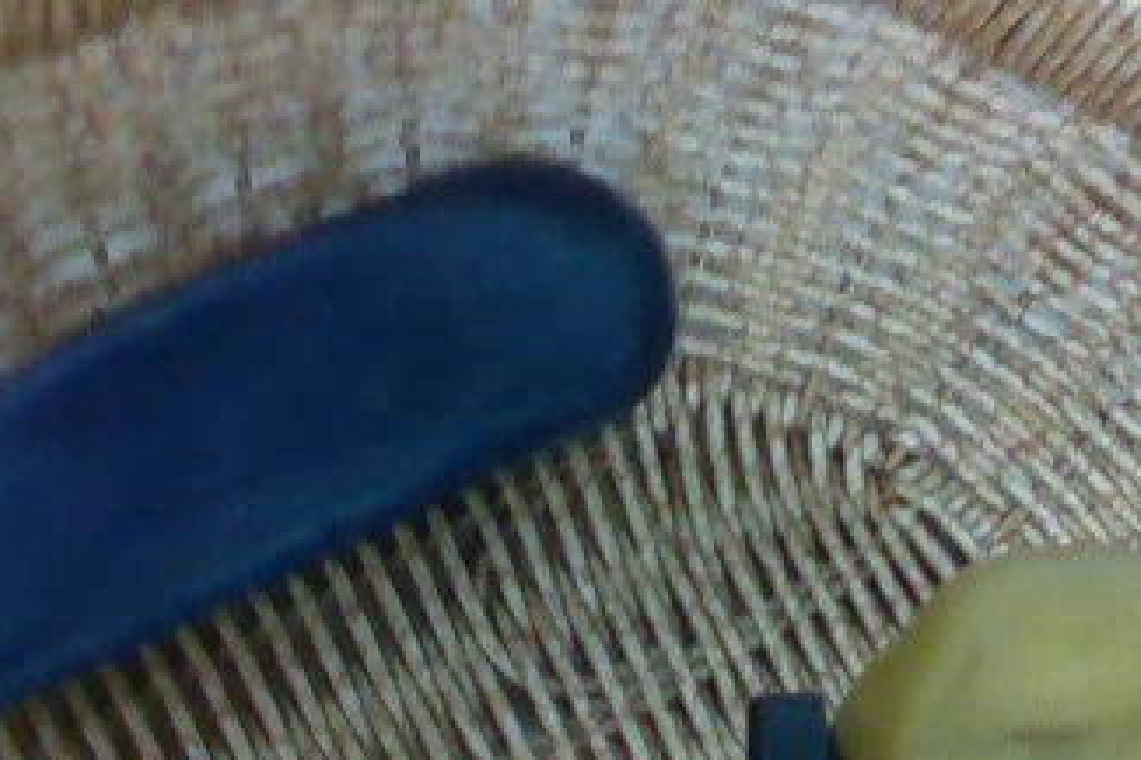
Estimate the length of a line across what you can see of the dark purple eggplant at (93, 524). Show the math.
Real span ~ 3.5 cm
Edges: (14, 374), (155, 640)
Span in the image = sqrt((155 - 14)**2 + (640 - 374)**2) = 301 px
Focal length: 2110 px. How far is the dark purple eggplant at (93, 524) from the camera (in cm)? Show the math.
Depth = focal length * real span / span in the image = 2110 * 3.5 / 301 = 24.5 cm
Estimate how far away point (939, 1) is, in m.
0.281
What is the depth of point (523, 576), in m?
0.299
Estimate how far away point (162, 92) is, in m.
0.272
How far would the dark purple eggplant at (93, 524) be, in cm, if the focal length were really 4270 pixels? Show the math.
Depth = focal length * real span / span in the image = 4270 * 3.5 / 301 = 49.7 cm
